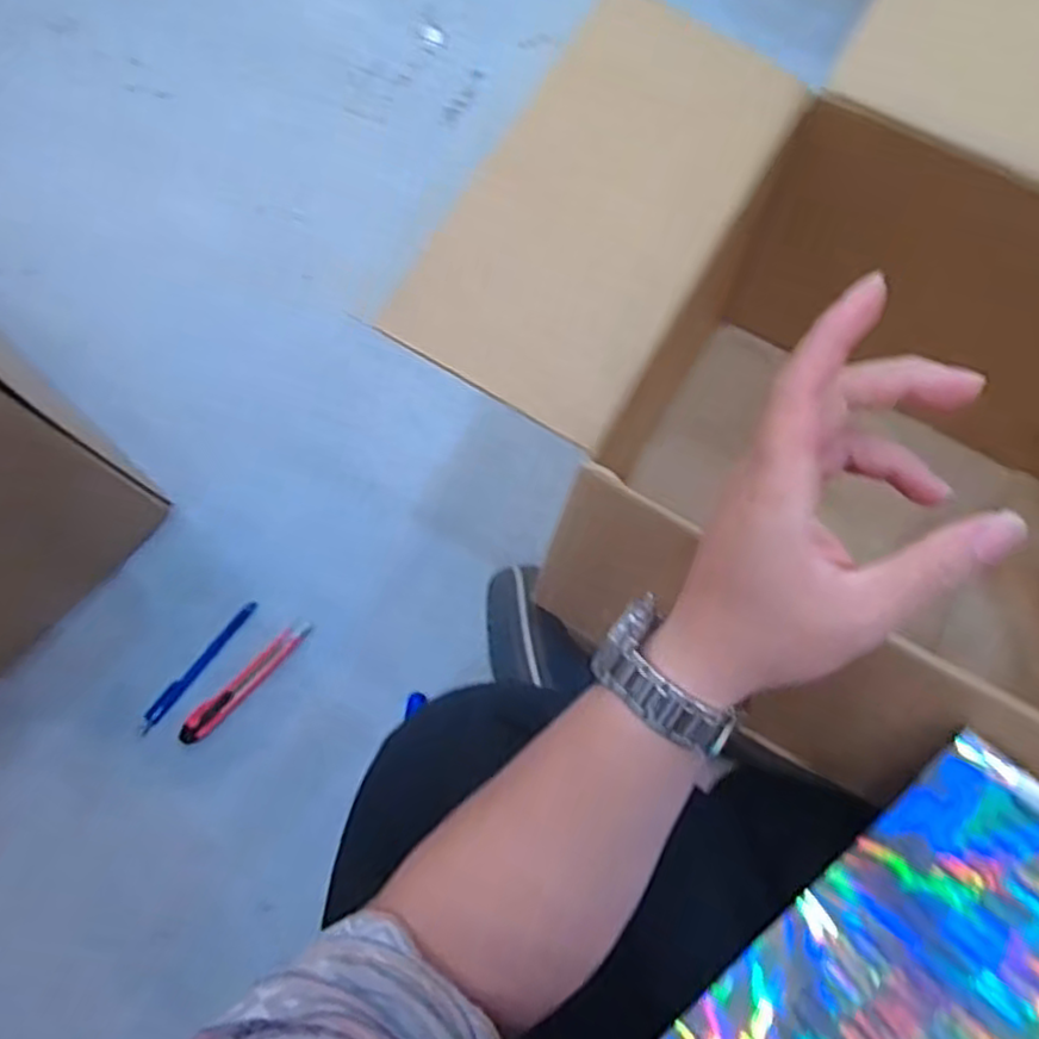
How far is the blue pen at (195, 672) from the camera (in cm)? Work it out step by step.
Edges: (252, 602), (141, 729)
Actual span parallel to the image plane ≈ 14.5 cm
Span in the image = √((252 − 141)² + (729 − 602)²) = 169 px
Focal length ≈ 810 px
Distance from the camera = focal length × actual span / span in the image = 810 × 14.5 / 169 = 69.5 cm
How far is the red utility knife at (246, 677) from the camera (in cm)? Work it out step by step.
Edges: (179, 742), (307, 623)
Actual span parallel to the image plane ≈ 14.8 cm
Span in the image = √((307 − 179)² + (742 − 623)²) = 175 px
Distance from the camera = focal length × actual span / span in the image = 810 × 14.8 / 175 = 68.5 cm
